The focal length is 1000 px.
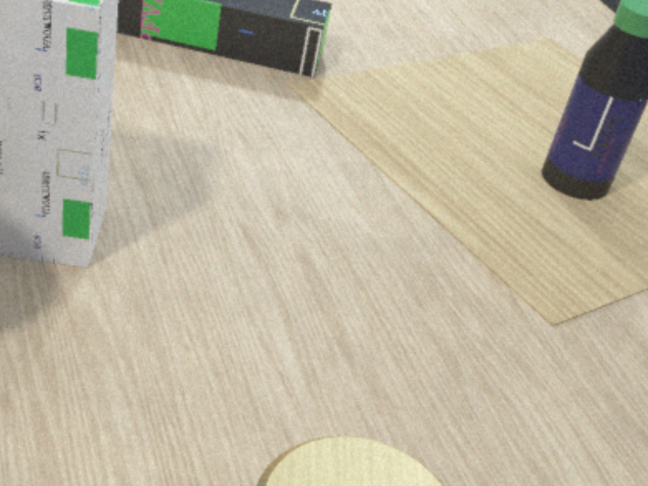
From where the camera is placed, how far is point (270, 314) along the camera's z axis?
0.519 metres

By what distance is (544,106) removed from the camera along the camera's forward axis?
2.482ft

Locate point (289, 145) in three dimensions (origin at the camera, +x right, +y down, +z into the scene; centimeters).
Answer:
(-2.3, -6.4, 65.2)

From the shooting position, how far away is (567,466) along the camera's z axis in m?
0.472

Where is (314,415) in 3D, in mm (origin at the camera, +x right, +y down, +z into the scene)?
(-5, 81, 468)

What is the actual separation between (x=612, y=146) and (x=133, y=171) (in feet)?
0.984

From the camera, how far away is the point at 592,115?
2.058ft

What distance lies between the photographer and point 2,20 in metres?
0.436

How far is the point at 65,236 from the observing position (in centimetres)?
50.8

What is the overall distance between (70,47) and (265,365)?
0.176 meters

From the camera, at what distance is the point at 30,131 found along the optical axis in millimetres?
471

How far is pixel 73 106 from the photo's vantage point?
46.2 cm

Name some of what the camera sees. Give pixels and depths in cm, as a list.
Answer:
- box (12, 85): 45.6 cm
- bottle (607, 102): 61.9 cm
